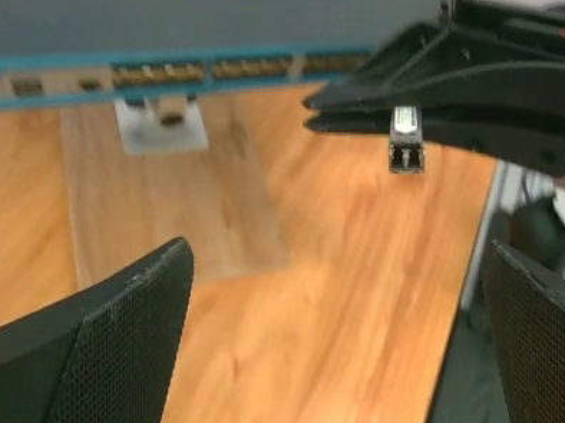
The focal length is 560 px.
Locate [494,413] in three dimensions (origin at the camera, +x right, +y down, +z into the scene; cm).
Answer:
(23.5, 22.5, 61.1)

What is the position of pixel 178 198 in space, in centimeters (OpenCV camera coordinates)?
(-11.7, -1.6, 65.5)

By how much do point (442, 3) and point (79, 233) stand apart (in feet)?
1.52

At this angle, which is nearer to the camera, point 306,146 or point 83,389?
point 83,389

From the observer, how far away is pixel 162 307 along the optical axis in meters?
0.13

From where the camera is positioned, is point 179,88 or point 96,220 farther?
point 96,220

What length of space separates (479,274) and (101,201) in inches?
18.35

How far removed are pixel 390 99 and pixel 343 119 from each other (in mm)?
25

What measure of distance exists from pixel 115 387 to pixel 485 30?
24.1cm

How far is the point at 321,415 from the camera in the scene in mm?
577

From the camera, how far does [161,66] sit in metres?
0.37

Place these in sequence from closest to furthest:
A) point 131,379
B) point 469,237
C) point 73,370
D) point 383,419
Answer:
point 73,370 → point 131,379 → point 383,419 → point 469,237

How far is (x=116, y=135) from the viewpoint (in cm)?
68.1

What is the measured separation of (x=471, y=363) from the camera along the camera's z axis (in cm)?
63.7

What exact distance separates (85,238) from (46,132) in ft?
0.51

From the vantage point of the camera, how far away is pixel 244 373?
0.58m

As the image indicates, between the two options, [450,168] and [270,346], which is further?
[450,168]

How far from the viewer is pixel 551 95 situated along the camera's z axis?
222mm

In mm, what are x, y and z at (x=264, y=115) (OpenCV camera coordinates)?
(-23, -132, 765)

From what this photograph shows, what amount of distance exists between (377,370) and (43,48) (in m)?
0.46

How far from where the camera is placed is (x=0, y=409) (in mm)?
71

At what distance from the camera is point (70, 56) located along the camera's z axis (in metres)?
0.35

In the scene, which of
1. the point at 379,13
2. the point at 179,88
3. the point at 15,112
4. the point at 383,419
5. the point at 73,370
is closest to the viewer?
the point at 73,370
